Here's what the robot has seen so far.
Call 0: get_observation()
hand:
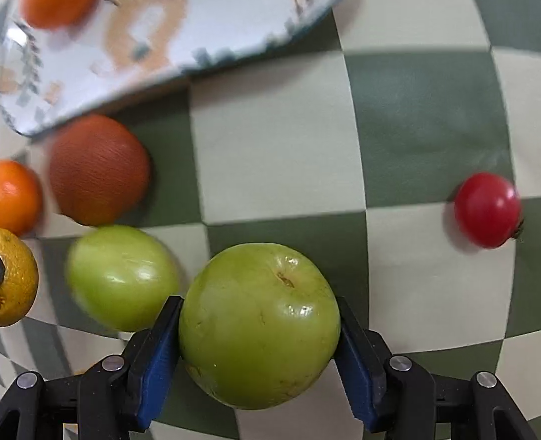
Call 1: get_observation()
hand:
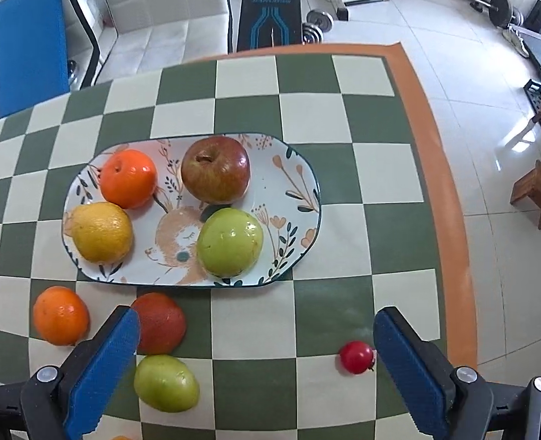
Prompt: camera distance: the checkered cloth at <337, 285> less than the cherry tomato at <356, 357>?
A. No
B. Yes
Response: A

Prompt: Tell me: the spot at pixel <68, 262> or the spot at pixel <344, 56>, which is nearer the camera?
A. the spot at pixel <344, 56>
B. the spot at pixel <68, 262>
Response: B

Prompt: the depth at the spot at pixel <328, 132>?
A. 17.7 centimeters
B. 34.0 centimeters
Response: B

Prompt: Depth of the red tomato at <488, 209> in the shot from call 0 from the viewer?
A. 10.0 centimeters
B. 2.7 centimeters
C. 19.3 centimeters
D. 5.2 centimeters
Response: A

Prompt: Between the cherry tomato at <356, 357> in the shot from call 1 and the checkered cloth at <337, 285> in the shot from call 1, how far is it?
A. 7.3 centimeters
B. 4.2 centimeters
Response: A

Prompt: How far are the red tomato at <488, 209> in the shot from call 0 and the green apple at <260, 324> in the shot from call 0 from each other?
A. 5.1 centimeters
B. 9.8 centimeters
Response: B

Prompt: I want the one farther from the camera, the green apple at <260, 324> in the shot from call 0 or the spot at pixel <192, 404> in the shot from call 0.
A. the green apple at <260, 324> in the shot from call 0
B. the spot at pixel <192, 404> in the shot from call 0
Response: B

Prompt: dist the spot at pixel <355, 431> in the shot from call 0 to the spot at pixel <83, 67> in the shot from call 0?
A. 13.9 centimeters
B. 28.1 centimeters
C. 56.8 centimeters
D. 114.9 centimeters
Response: B

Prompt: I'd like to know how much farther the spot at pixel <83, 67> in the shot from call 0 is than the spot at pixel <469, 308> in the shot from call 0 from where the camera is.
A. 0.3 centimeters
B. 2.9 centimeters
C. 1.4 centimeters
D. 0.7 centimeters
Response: B

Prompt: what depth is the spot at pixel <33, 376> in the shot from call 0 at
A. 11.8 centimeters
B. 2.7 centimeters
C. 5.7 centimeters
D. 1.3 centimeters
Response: C

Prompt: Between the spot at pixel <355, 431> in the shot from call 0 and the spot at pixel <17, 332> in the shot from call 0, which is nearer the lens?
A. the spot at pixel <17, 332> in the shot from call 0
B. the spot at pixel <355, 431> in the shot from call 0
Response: B

